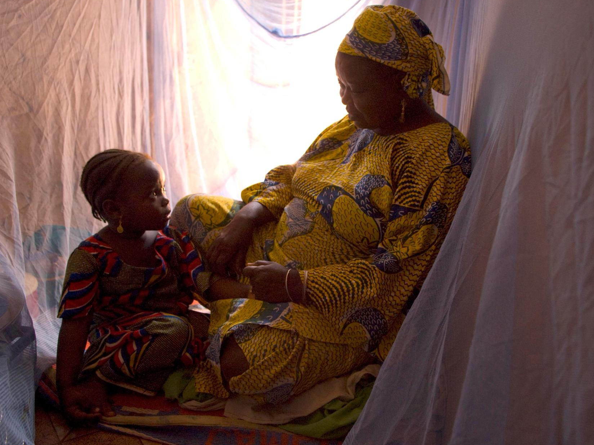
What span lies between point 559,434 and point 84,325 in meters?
1.08

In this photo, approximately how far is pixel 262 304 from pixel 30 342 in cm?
58

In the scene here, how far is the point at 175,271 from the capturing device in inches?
58.8

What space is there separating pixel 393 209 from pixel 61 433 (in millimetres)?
930

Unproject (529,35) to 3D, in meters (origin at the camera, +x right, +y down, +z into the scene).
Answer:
(0.42, -0.34, 0.91)

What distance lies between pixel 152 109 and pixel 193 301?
82 cm

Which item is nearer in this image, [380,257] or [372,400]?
[372,400]

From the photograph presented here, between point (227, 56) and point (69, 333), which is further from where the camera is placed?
point (227, 56)

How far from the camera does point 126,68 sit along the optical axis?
1.89 meters

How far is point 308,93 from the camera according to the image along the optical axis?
2.27m

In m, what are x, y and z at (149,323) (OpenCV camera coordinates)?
(-0.39, 0.27, 1.34)

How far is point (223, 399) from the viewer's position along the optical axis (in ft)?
4.24

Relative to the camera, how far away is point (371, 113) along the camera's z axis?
4.06 feet

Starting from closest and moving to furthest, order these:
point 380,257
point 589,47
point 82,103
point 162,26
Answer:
point 589,47 < point 380,257 < point 82,103 < point 162,26

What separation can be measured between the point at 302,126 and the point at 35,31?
1.16 m

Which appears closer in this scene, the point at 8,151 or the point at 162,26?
the point at 8,151

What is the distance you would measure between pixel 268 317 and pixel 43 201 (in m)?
0.77

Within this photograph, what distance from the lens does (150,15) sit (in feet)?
6.58

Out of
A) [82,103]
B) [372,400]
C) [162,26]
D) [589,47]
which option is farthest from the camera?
[162,26]

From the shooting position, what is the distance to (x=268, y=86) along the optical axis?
223 centimetres

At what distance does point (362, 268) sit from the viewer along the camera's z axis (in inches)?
45.5

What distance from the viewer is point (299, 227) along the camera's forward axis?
1.35 m

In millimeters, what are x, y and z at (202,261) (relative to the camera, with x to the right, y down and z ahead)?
(-277, 116, 1503)
